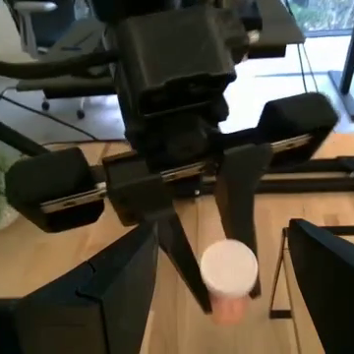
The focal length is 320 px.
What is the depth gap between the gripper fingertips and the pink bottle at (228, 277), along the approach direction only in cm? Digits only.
3.7
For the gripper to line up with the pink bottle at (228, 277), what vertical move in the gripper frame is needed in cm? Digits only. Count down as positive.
+4.8
